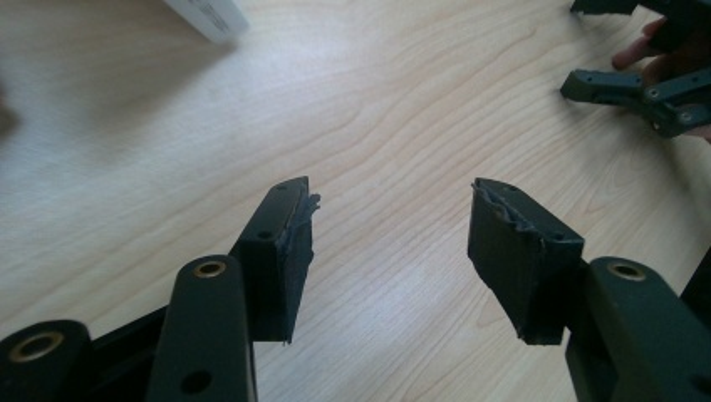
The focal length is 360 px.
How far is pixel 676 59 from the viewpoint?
0.901 ft

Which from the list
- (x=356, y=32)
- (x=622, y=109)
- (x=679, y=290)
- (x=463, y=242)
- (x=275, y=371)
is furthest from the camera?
(x=679, y=290)

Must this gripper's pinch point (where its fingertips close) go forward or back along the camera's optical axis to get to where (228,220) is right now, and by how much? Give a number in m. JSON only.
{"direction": "forward", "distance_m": 0.025}

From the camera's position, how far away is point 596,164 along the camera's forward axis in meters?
0.26

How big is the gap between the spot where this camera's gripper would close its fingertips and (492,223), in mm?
33

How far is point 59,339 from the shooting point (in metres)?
0.06

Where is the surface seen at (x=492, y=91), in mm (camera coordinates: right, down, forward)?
(83, -65, 216)

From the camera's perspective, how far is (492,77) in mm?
218

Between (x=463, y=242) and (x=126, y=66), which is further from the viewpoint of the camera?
(x=463, y=242)

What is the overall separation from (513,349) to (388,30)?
18.7 centimetres

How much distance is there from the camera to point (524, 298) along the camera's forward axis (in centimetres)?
7.6

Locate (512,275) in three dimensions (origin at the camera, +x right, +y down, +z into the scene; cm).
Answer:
(3.6, 1.7, 8.1)

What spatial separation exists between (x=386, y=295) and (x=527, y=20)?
0.20 metres

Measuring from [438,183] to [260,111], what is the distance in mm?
96

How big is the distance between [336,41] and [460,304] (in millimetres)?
145

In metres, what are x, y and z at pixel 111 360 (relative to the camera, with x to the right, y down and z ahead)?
(-0.042, 0.028, 0.062)

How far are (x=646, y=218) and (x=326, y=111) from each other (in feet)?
0.94

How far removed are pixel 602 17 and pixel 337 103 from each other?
26.0 cm

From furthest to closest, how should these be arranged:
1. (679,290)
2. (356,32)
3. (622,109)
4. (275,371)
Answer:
1. (679,290)
2. (622,109)
3. (356,32)
4. (275,371)

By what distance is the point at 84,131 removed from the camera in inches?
4.66

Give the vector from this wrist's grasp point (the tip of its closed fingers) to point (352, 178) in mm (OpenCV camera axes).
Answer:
(-11, -17, 52)

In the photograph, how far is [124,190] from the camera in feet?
0.40

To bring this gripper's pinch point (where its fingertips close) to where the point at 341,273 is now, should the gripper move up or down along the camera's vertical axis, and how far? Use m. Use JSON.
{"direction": "down", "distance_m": 0.025}

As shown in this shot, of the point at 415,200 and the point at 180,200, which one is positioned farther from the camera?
the point at 415,200

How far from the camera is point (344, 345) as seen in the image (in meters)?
0.16

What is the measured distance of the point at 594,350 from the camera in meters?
0.07

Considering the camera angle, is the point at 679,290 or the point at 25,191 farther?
the point at 679,290
